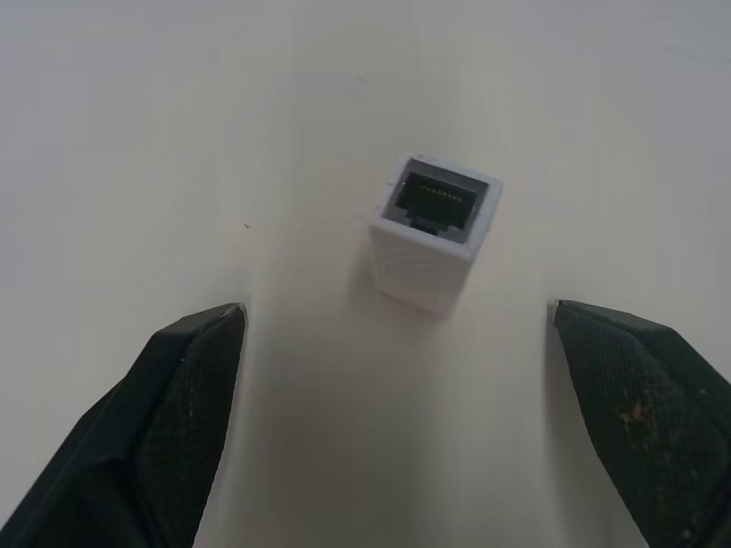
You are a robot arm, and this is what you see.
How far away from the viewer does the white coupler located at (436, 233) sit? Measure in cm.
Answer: approximately 7.9 cm
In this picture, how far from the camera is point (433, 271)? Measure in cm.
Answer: approximately 8.5 cm
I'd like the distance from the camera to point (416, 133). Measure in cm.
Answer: approximately 12.2 cm
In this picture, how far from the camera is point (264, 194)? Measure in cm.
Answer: approximately 11.8 cm
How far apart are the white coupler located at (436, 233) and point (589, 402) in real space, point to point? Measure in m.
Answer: approximately 0.044 m
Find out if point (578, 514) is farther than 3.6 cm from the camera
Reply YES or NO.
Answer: YES
